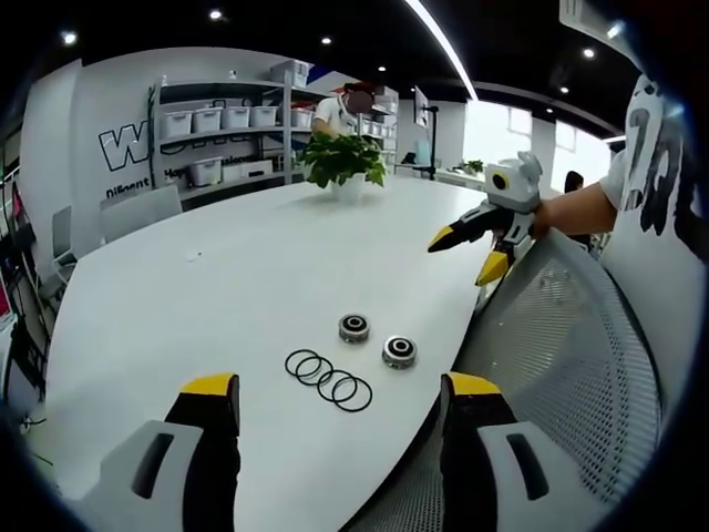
Question: camera distance: the spot at pixel (297,311) less than the spot at pixel (293,170)? (yes/no)
Answer: yes

Question: Could you tell me how far apart the spot at pixel (505,325) and the spot at pixel (454,119) really are? (in metres)
Answer: 5.63 meters

Question: Looking at this photo, what's the depth of the spot at pixel (454,119)? (in metres)
Answer: 4.12 meters

Question: What is the true 3D distance from the spot at pixel (297,311) to the spot at pixel (443,328)? (in metres)
Answer: 0.22 meters

Question: In three-dimensional space, how far apart are the spot at pixel (520,145) and the spot at pixel (287,155)? (in metres)
Answer: 4.76 meters

Question: Am I right that the spot at pixel (287,155) is closer to the camera than the spot at pixel (520,145), or not? (yes/no)
Answer: yes

